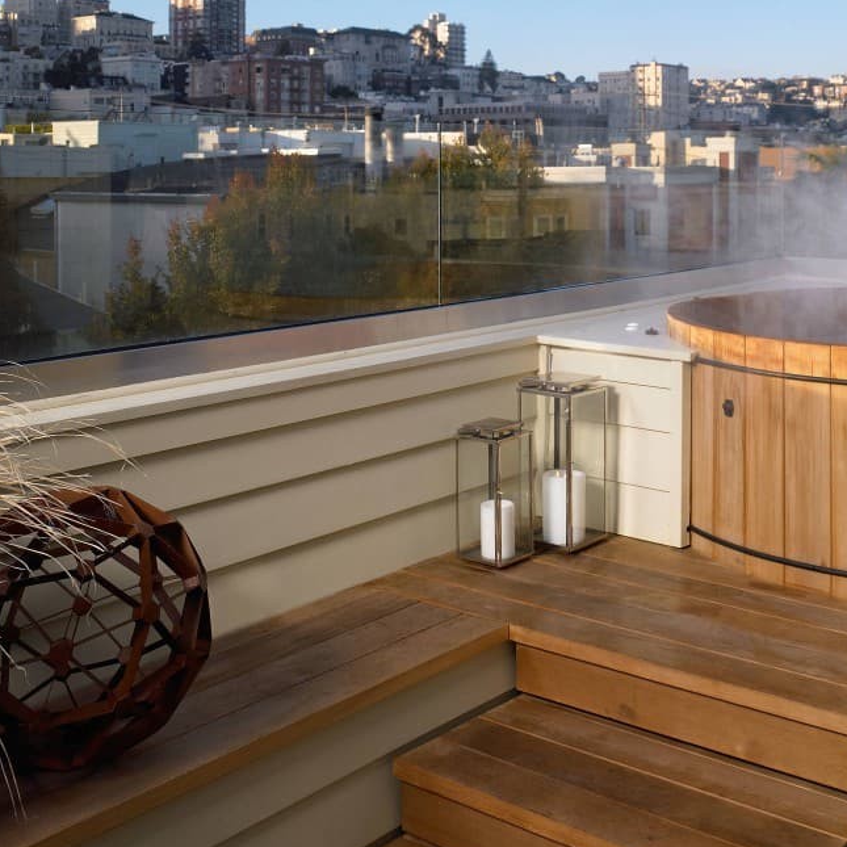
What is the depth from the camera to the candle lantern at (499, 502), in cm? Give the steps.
Opposite edges: (493, 418), (495, 568)
Actual size across the line of sight: about 37.0 cm
Apparent size = sqrt((495 - 493)^2 + (568 - 418)^2) = 150 px
Focal length: about 1230 px
Depth = focal length * actual size / apparent size = 1230 * 37.0 / 150 = 303.4 cm
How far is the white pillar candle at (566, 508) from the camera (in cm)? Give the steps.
Opposite edges: (564, 468), (564, 548)
Actual size across the line of sight: about 19.9 cm
Apparent size = 548 - 468 = 80 px
Depth = focal length * actual size / apparent size = 1230 * 19.9 / 80 = 306.0 cm
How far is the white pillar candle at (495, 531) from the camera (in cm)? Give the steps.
Opposite edges: (497, 497), (497, 565)
Actual size across the line of sight: about 16.1 cm
Apparent size = 565 - 497 = 68 px
Depth = focal length * actual size / apparent size = 1230 * 16.1 / 68 = 291.2 cm
